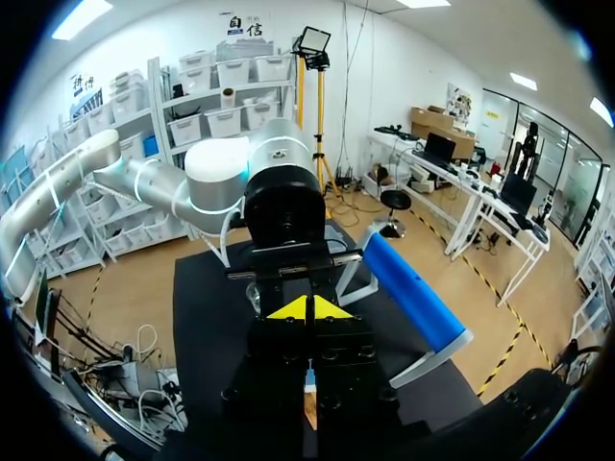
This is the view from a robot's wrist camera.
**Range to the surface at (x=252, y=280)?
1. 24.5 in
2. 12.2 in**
1

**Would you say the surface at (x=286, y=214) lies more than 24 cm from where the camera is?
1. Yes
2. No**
2

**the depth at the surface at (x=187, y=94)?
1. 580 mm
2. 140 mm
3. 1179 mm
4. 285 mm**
3

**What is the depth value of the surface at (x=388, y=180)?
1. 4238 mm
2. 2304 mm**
2

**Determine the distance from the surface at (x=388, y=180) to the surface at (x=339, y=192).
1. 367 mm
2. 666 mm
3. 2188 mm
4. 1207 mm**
2

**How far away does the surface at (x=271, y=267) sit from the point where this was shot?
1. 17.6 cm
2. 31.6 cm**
1

